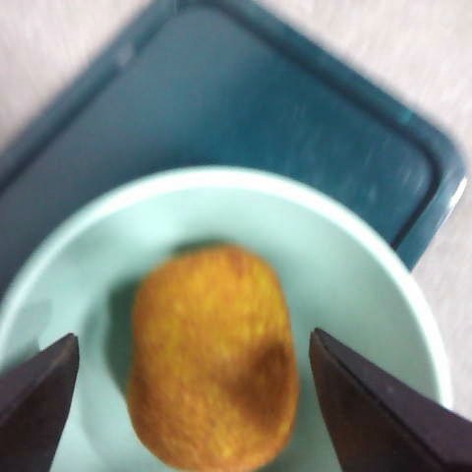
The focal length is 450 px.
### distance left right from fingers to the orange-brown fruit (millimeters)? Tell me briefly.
About 4 mm to the right.

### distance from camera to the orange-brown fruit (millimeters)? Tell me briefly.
Maybe 129 mm.

